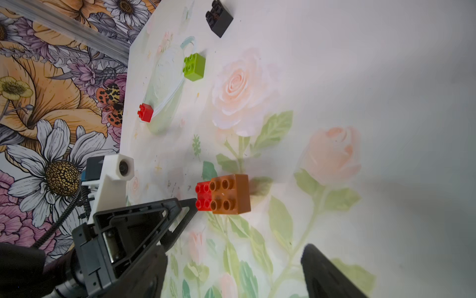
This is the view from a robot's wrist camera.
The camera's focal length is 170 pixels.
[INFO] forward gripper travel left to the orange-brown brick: 80 millimeters.
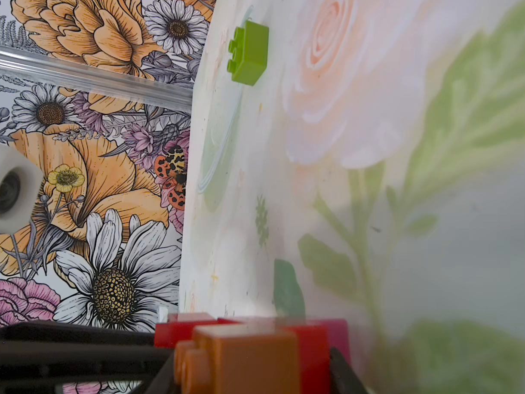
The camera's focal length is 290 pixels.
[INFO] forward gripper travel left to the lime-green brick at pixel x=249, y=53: 179 millimeters.
